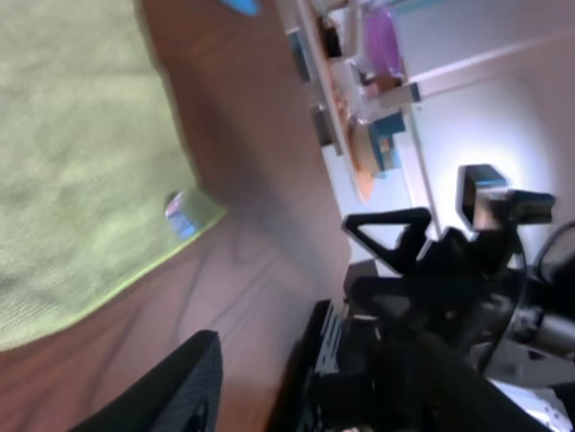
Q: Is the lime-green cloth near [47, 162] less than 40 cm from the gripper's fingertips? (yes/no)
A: yes
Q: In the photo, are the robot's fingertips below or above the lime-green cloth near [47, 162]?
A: below
